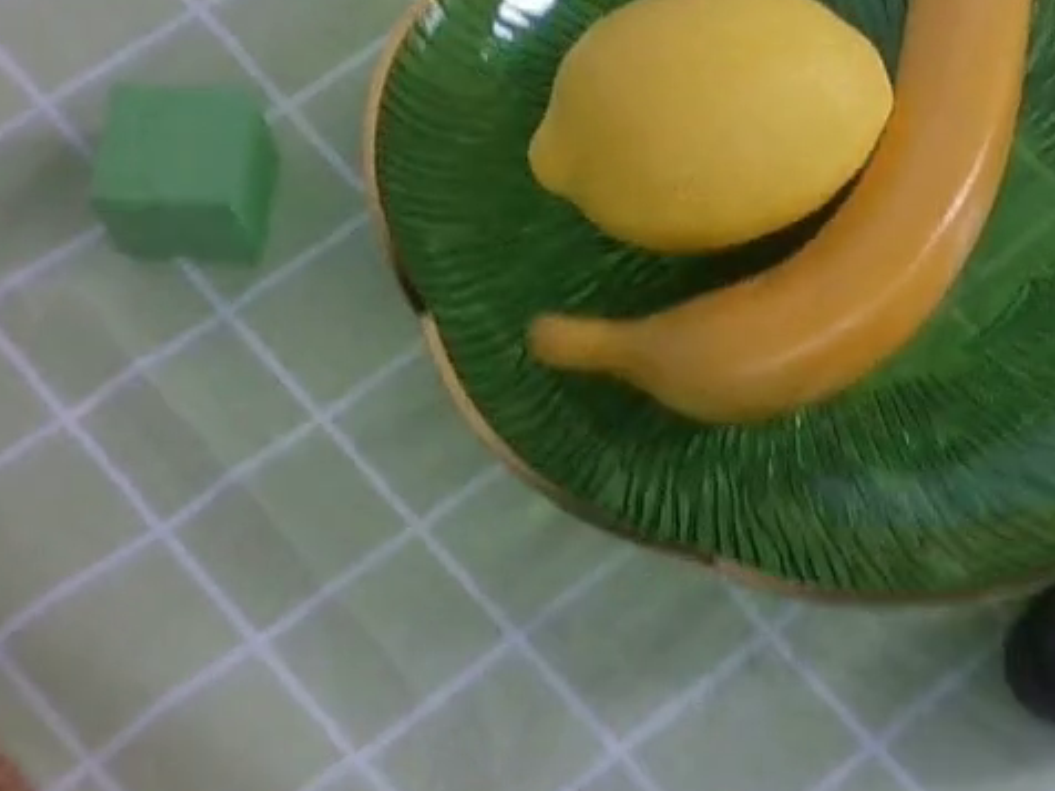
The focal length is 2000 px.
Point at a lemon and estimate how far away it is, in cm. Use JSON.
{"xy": [717, 109], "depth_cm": 47.1}
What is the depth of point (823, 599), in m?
0.482
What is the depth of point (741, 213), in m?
0.477
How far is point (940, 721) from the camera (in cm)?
50.9
